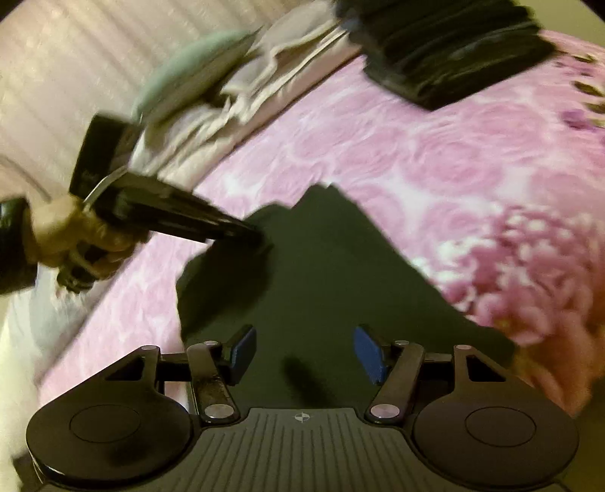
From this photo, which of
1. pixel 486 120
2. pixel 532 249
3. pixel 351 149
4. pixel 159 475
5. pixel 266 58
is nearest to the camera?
pixel 159 475

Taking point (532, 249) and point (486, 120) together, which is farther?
point (486, 120)

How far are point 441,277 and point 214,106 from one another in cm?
62.4

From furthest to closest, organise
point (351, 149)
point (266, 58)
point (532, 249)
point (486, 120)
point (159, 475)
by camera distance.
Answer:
point (266, 58) > point (351, 149) > point (486, 120) > point (532, 249) > point (159, 475)

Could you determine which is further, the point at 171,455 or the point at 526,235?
the point at 526,235

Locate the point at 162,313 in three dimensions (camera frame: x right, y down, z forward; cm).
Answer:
(-21.1, 8.2, 39.2)

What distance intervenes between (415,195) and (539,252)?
0.133 metres

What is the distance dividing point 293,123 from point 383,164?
277 mm

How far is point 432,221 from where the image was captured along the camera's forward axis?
230mm

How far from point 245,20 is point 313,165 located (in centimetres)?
184.3

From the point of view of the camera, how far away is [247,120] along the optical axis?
546mm

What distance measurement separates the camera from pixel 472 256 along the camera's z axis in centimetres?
19.1

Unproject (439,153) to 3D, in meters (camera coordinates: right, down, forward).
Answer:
(0.155, -0.118, 0.268)

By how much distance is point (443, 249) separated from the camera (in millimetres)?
209

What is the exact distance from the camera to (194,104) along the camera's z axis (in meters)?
0.569

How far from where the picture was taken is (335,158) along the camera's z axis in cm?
36.4

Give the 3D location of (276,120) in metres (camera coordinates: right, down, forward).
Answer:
(-0.049, -0.307, 0.564)

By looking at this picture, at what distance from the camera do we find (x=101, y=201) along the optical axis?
184 millimetres

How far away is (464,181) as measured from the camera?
0.232m

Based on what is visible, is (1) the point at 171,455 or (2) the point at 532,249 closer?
(1) the point at 171,455

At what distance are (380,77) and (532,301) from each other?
43.4cm

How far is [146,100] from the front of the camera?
1.616 feet

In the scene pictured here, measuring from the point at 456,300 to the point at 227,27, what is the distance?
6.816ft
